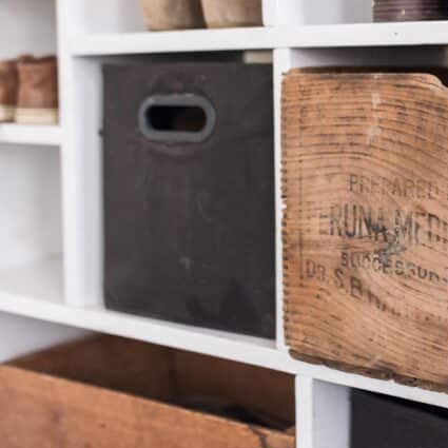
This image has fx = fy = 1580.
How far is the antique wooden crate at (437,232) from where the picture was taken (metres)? 1.43 meters
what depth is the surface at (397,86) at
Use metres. 1.45 meters
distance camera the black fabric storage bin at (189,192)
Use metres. 1.64 meters
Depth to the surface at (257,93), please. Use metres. 1.59 meters
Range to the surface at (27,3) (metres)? 2.00 meters
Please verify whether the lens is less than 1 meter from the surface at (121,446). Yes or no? no
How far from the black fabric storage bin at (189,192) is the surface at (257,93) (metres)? 0.14 meters
